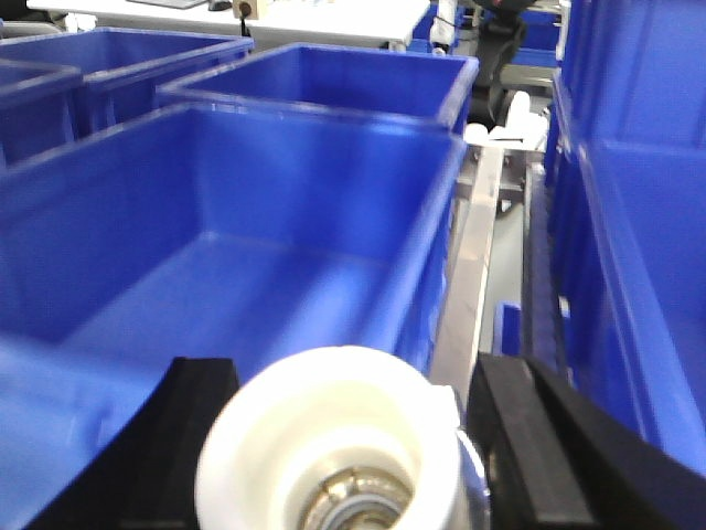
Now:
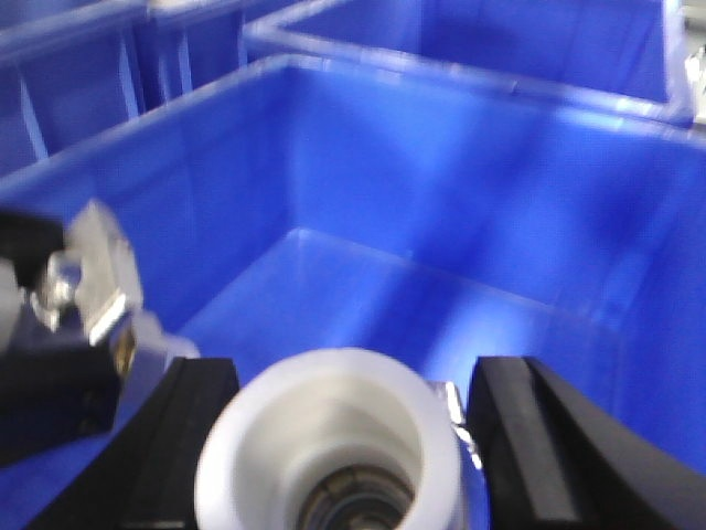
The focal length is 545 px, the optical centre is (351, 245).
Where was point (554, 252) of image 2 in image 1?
[383, 223]
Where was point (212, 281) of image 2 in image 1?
[141, 261]
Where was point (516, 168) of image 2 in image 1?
[349, 167]
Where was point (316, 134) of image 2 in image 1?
[213, 157]
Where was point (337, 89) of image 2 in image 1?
[225, 124]
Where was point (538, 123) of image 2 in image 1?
[357, 136]
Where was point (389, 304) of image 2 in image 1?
[275, 271]
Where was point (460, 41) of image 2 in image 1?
[331, 100]
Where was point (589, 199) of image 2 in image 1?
[396, 183]
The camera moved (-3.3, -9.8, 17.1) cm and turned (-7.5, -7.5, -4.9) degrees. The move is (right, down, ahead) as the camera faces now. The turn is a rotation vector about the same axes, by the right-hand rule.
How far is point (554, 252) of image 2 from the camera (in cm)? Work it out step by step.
In image 1: (383, 223)
Lens distortion: small
Corrected for the turn = (383, 223) rotated by (7.5, 7.5, 4.9) degrees = (461, 156)
Parallax in y = 156 - 252 = -96 px
Pixels from centre = 156 - 245 = -89 px
Depth = (focal length · move down - pixels from centre · move ahead) / parallax = (545 · (-9.8) - (-89) · 17.1) / (-96) = (-5341 - (-1521.9)) / (-96) = -3819.1 / (-96) = 39.8 cm
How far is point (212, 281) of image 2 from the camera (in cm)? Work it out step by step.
In image 1: (141, 261)
Lens distortion: small
Corrected for the turn = (141, 261) rotated by (7.5, 7.5, 4.9) degrees = (221, 176)
Parallax in y = 176 - 281 = -105 px
Pixels from centre = 176 - 245 = -69 px
Depth = (focal length · move down - pixels from centre · move ahead) / parallax = (545 · (-9.8) - (-69) · 17.1) / (-105) = (-5341 - (-1179.9)) / (-105) = -4161.1 / (-105) = 39.6 cm
